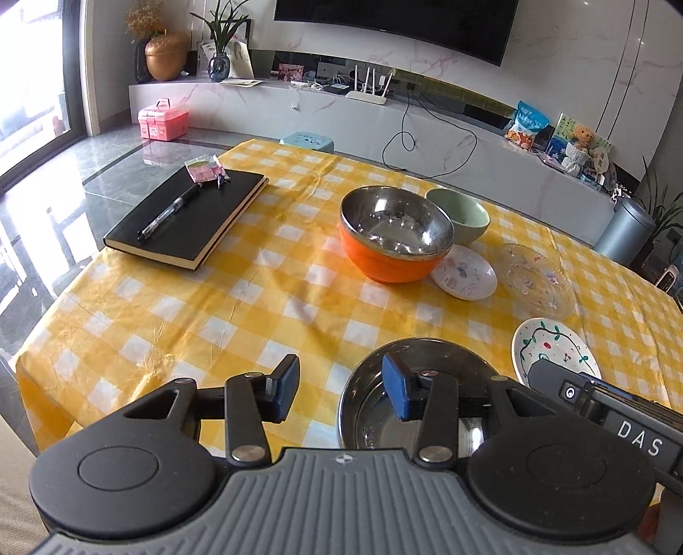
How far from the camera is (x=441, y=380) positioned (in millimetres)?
96

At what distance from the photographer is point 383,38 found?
129.8 centimetres

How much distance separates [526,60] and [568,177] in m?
0.661

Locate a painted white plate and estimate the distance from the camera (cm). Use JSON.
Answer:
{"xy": [551, 346], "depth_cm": 32.0}

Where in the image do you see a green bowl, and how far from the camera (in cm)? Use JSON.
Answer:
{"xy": [465, 214], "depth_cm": 44.1}

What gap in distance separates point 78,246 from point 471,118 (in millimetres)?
1980

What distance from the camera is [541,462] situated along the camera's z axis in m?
0.050

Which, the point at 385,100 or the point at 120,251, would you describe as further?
the point at 385,100

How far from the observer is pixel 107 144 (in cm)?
146.9

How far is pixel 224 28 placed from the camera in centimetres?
128.3

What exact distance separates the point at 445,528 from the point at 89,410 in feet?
0.944

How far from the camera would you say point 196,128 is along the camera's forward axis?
164.4cm

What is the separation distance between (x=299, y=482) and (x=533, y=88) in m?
1.897

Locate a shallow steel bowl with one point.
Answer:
(367,427)

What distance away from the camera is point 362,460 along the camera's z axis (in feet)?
0.191

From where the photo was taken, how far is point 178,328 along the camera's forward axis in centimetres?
27.0

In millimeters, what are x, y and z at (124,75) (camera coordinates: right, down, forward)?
(-1559, -1499, 1491)

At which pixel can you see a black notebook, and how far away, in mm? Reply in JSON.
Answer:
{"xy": [188, 218], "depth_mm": 349}

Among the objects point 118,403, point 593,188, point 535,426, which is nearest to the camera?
point 535,426

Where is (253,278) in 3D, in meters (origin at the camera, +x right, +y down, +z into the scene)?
(-0.095, -0.007, 0.331)

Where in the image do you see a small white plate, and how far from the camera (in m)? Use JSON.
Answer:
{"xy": [465, 273], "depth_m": 0.388}

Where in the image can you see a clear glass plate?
(534, 282)

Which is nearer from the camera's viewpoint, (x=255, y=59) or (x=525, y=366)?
(x=525, y=366)
